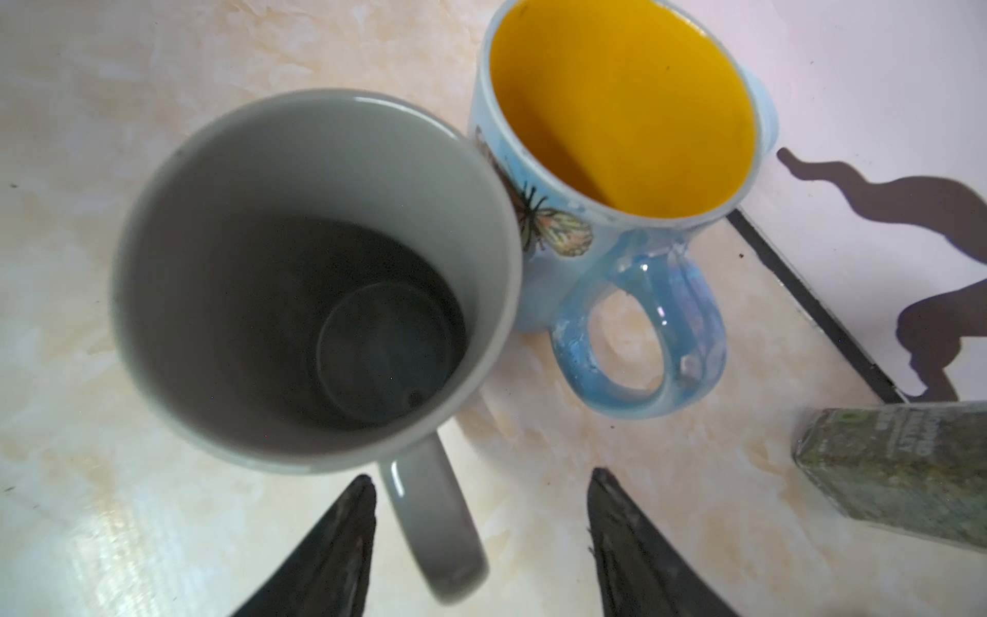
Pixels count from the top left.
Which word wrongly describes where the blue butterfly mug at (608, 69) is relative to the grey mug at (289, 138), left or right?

left

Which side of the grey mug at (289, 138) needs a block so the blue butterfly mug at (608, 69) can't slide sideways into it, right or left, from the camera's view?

right

